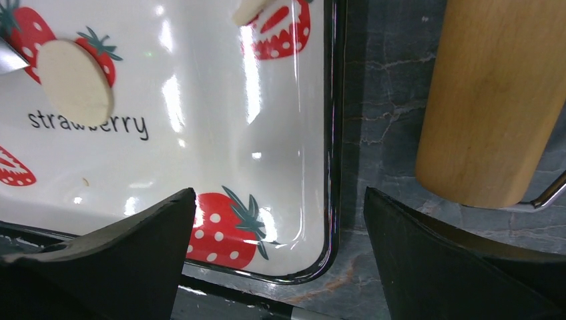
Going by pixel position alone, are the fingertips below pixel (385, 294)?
No.
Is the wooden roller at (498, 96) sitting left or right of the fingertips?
For the wooden roller at (498, 96), it's right.
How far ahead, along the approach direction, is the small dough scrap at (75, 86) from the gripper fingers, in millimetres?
About 71 millimetres, forward only.
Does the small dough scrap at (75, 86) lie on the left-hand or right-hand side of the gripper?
Pretty sure it's left.
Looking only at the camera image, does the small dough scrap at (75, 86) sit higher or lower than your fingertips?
In the camera image, the small dough scrap at (75, 86) appears higher than the fingertips.
